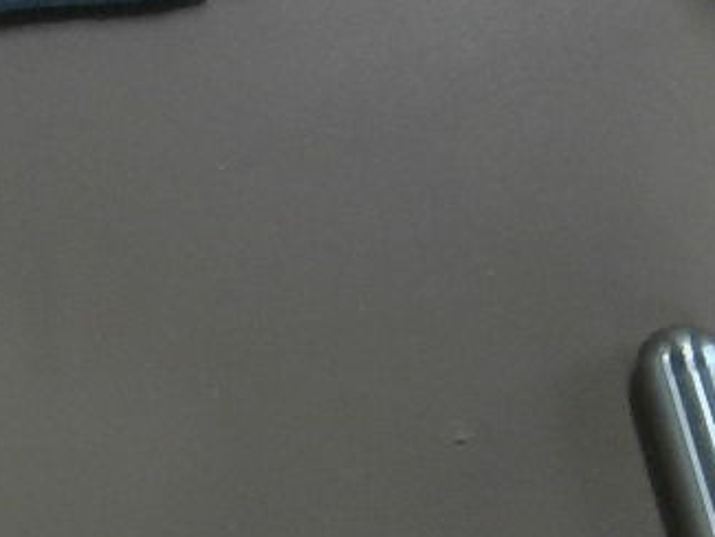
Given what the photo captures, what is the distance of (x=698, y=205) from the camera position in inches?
12.32

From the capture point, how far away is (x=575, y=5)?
1.053 feet

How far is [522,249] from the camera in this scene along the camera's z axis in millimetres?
314

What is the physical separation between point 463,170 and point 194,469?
12.3cm

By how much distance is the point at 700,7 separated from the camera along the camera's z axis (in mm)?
319

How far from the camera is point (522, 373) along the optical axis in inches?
12.20

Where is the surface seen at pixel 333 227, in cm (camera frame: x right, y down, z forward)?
(-0.8, -1.3, 31.7)

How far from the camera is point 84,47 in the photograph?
0.328 m

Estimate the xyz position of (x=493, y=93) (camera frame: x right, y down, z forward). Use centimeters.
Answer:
(4.2, -5.4, 31.9)

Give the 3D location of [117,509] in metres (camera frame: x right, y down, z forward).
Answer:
(-0.074, 0.074, 0.311)

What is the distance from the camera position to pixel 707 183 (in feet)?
1.028

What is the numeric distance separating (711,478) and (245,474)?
0.426 feet

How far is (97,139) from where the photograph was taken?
1.064 feet

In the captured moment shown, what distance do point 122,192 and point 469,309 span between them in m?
0.115

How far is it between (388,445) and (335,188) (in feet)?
0.262

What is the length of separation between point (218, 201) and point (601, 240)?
0.117 metres

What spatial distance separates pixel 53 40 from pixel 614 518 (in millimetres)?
229

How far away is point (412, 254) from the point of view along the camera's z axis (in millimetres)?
315
